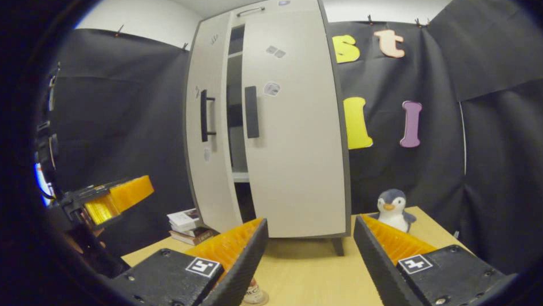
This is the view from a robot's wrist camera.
Which is closer to where the photo was taken from, the spot at pixel x=309, y=113 or the spot at pixel x=393, y=172?
It looks like the spot at pixel x=309, y=113 is nearer.
Could you estimate how far the spot at pixel x=161, y=108 is from the camera in mm?
Roughly 1001 millimeters from the viewpoint.
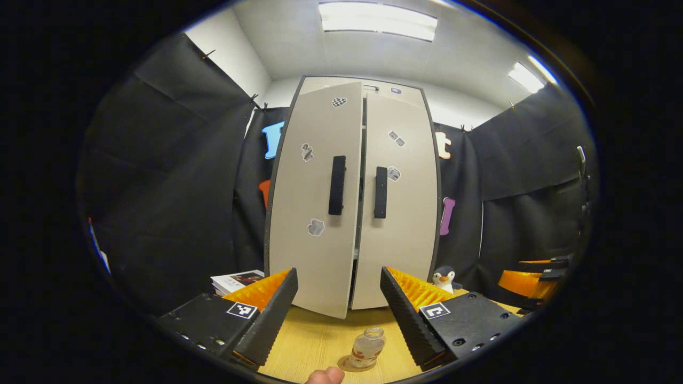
Which is closer to where the photo was taken from, the spot at pixel x=265, y=228 or the spot at pixel x=391, y=275?
It looks like the spot at pixel x=391, y=275 is nearer.
Could you estimate how far the spot at pixel x=467, y=270 is from the camera in mm?
Roughly 766 millimeters from the viewpoint.
